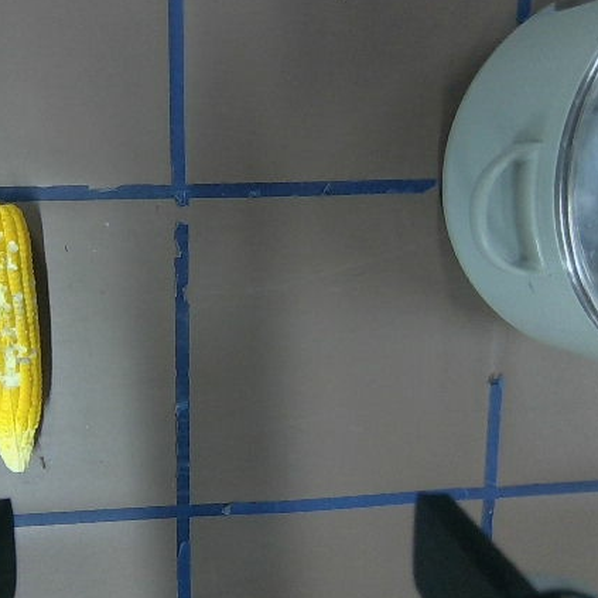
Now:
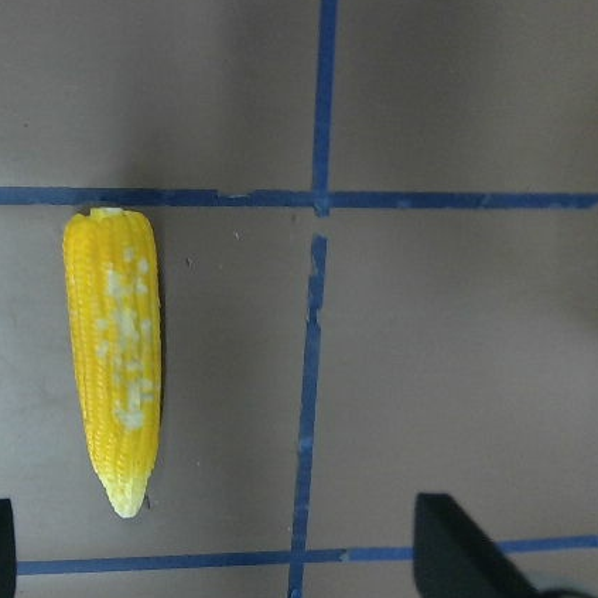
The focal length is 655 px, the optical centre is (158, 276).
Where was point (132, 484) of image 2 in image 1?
[15, 439]
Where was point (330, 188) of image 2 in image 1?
[187, 181]
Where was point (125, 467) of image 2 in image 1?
[7, 423]
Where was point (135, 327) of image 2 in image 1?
[6, 299]
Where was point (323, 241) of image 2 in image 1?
[184, 227]
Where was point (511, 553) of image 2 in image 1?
[383, 505]
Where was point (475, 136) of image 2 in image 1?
[312, 132]
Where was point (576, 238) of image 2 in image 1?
[412, 218]
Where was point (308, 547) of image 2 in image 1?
[193, 502]
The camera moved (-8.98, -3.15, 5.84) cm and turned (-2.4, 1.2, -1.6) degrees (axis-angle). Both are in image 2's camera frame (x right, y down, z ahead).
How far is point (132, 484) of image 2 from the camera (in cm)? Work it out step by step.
In image 1: (15, 439)
Lens distortion: small
Corrected for the turn = (15, 439) rotated by (2.4, -1.2, 1.6) degrees = (-2, 407)
Disparity in x = -2 − 132 = -134 px
Pixels from centre = -2 − 158 = -160 px
Depth = (focal length × move right − pixels from centre × move ahead) / disparity = (655 × (-8.98) − (-160) × 5.84) / (-134) = (-5881.9 − (-934.4)) / (-134) = -4947.5 / (-134) = 36.9 cm
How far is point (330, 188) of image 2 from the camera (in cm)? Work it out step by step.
In image 1: (187, 181)
Lens distortion: small
Corrected for the turn = (187, 181) rotated by (2.4, -1.2, 1.6) degrees = (176, 154)
Disparity in x = 176 − 330 = -154 px
Pixels from centre = 176 − 158 = 18 px
Depth = (focal length × move right − pixels from centre × move ahead) / disparity = (655 × (-8.98) − 18 × 5.84) / (-154) = (-5881.9 − 105.12) / (-154) = -5987.02 / (-154) = 38.9 cm
